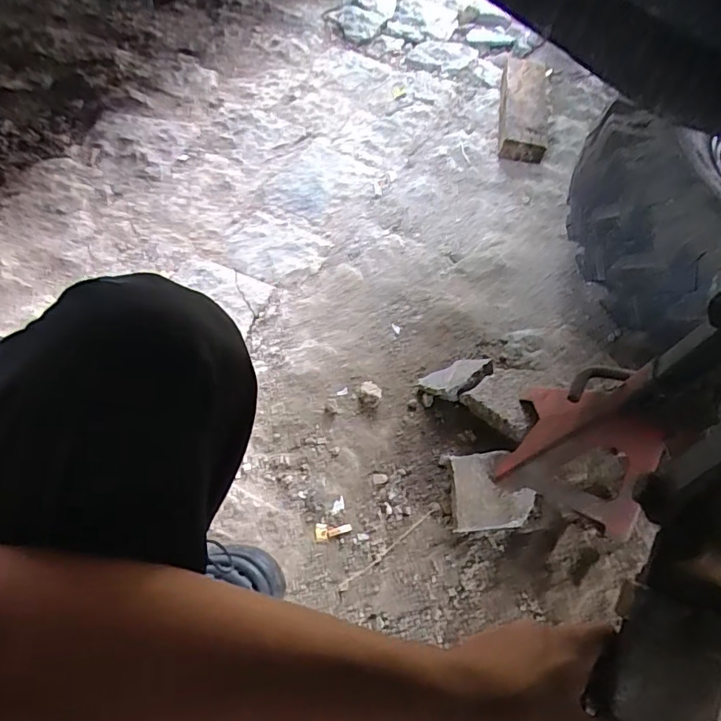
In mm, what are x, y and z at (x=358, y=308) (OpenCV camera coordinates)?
(-3, -91, 887)

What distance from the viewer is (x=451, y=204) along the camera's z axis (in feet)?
3.380

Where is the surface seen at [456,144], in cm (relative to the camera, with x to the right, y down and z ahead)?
(21.3, -48.0, 113.2)

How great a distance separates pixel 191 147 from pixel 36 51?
1.373 feet

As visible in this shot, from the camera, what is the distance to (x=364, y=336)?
2.787 feet

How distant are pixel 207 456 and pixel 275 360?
0.516m

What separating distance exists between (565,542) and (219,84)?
46.50 inches

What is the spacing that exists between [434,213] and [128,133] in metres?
0.651

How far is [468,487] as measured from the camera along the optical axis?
66.9 cm

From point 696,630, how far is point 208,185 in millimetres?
1003

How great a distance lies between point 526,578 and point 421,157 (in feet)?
2.799

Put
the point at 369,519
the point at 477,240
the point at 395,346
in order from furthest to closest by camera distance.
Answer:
the point at 477,240, the point at 395,346, the point at 369,519

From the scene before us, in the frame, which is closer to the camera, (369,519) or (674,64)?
(674,64)

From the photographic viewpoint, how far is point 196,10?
45.73 inches

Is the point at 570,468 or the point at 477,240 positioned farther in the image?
the point at 477,240

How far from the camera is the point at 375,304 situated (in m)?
0.887

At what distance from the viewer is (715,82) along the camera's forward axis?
0.449 m

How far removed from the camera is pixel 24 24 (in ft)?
3.683

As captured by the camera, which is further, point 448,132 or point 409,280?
point 448,132

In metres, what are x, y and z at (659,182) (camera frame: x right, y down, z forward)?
(0.429, -0.256, 0.731)

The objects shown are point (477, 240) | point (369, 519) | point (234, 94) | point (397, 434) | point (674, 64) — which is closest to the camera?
point (674, 64)

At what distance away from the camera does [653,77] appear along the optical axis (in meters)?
0.460

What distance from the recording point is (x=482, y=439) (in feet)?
2.396
